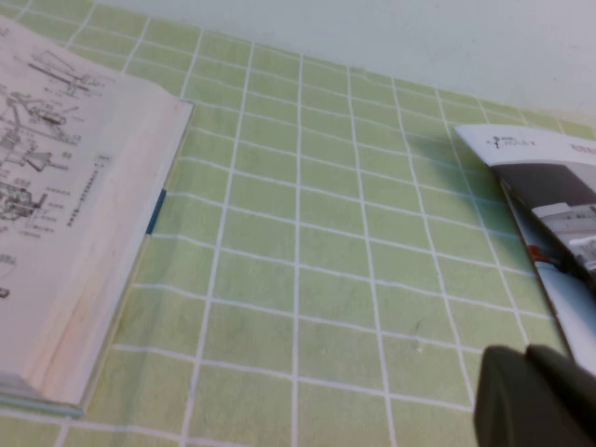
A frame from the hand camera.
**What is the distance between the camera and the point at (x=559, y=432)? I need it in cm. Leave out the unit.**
8.4

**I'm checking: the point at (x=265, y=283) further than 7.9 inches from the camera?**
Yes.

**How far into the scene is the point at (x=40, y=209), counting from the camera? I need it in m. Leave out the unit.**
0.301

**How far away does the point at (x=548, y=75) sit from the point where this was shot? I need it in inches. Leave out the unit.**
22.6

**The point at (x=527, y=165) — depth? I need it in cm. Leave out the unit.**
44.7

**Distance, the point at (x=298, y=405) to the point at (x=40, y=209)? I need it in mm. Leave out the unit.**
169

